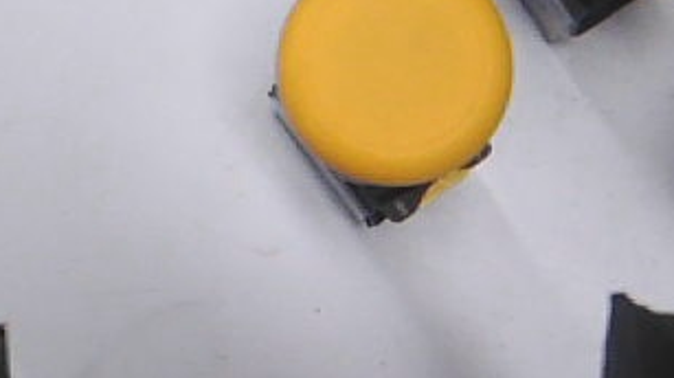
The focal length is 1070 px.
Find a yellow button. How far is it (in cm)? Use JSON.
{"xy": [394, 47], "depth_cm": 17.0}
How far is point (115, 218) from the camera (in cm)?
24.0
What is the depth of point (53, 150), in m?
0.243
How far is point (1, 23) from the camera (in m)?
0.247
